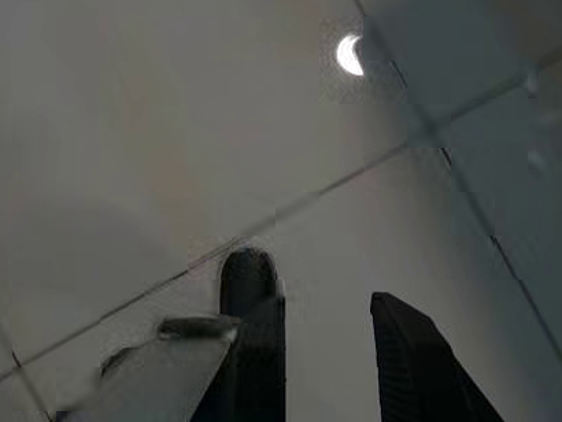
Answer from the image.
[INFO] the spot at pixel column 346, row 166 depth (centimeters): 64.4
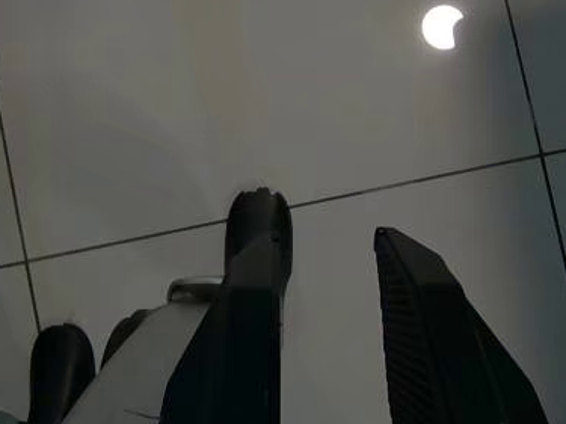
[INFO] the spot at pixel column 230, row 199 depth (centimeters): 63.1
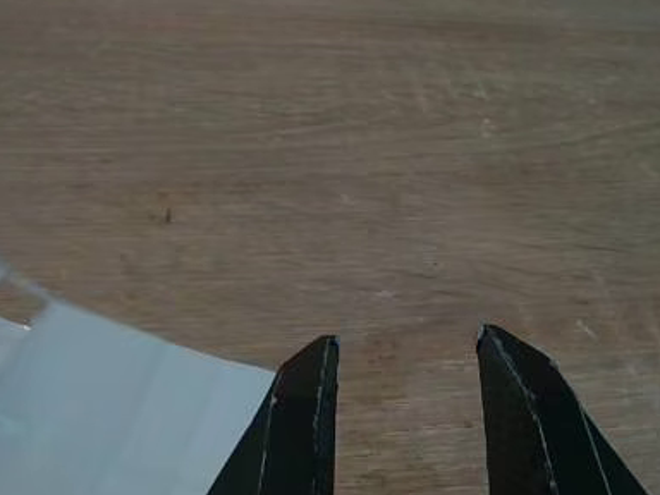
[INFO] the spot at pixel column 616, row 126 depth (centimeters): 26.4
